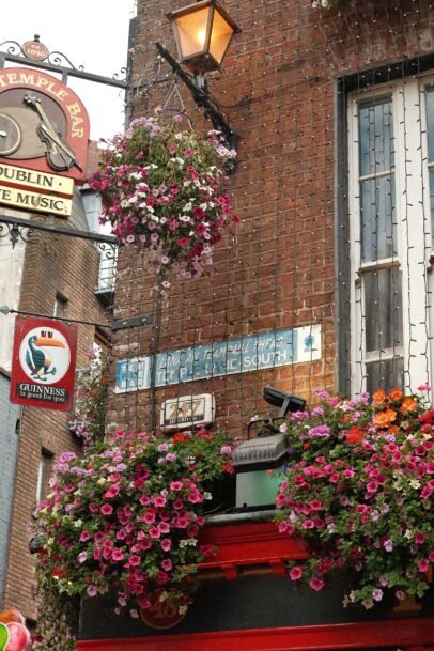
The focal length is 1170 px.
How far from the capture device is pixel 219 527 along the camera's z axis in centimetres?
811

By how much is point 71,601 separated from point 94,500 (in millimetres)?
1173

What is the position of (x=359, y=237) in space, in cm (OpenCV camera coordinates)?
(113, -69, 925)

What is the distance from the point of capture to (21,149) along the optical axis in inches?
438

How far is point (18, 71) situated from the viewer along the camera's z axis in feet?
37.5

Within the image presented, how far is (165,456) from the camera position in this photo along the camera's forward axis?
320 inches

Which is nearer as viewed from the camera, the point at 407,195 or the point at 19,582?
the point at 407,195

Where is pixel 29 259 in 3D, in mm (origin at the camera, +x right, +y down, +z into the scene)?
(-3711, -1311, 23266)

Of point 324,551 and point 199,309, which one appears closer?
point 324,551

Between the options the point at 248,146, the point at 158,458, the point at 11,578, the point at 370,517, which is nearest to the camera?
the point at 370,517

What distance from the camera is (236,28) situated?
9.92 metres

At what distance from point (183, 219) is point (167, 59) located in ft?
5.01

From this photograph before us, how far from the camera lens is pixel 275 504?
26.2 feet

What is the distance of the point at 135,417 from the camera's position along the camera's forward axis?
9.44 metres

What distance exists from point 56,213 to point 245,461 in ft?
12.5

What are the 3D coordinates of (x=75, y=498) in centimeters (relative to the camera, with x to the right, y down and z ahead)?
(-99, 120, 816)

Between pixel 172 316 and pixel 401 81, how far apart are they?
8.77 feet

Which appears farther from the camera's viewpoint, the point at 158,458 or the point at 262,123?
the point at 262,123

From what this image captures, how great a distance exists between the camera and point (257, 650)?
786 cm

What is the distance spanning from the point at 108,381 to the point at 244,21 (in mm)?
3454

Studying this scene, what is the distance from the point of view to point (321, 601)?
7788mm

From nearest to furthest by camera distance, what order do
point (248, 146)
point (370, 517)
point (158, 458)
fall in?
1. point (370, 517)
2. point (158, 458)
3. point (248, 146)

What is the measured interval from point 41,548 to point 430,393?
3.00 meters
